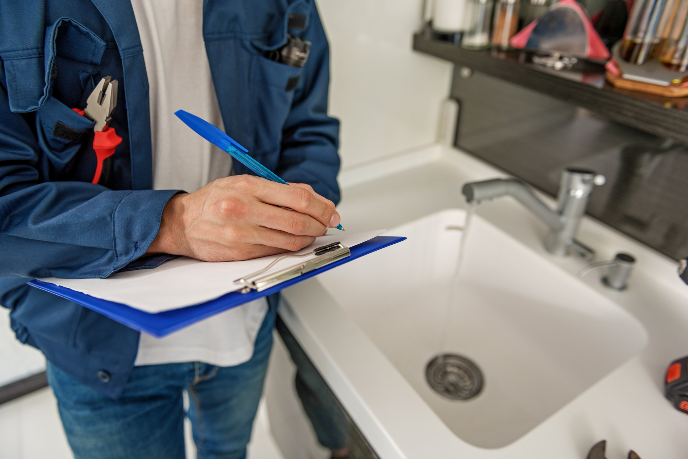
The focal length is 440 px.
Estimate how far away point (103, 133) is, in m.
0.62
